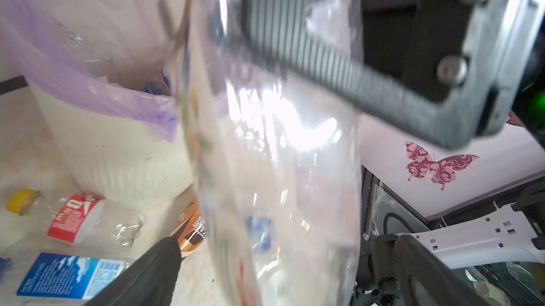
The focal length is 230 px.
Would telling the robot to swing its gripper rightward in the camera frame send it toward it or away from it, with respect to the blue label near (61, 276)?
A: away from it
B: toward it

A

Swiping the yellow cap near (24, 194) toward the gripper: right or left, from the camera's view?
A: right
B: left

A

